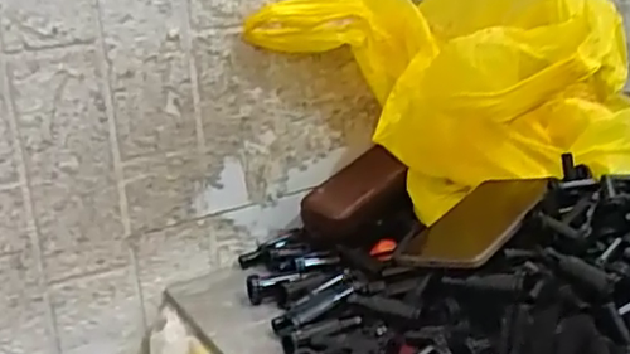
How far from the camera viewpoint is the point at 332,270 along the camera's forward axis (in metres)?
0.696

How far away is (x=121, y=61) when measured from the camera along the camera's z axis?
67.3 centimetres

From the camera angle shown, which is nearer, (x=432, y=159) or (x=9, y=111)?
(x=9, y=111)

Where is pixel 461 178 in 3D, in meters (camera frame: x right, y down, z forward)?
(0.143, 0.001, 0.747)

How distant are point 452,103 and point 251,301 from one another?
10.01 inches

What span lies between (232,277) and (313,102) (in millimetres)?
189

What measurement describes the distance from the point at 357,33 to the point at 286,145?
0.131 m

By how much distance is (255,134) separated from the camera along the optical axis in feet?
2.443

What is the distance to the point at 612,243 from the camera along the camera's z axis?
0.563 m

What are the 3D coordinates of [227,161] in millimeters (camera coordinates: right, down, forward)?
(-83, -14, 739)

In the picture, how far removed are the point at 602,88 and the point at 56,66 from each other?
436 mm

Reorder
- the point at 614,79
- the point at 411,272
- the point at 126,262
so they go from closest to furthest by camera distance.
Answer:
1. the point at 614,79
2. the point at 411,272
3. the point at 126,262

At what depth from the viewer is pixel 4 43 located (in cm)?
62.8

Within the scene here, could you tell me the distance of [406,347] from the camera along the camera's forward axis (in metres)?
0.563

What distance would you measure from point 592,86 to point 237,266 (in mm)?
383

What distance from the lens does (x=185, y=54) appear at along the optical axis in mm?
697

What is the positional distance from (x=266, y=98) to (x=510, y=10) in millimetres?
243

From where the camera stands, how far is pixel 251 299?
2.237ft

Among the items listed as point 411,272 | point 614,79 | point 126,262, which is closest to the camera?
point 614,79

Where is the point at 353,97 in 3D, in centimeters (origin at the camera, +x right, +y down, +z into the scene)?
(3.9, -8.1, 78.8)

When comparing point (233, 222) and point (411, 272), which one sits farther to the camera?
point (233, 222)

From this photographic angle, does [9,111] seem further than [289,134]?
No

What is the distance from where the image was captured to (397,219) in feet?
2.559
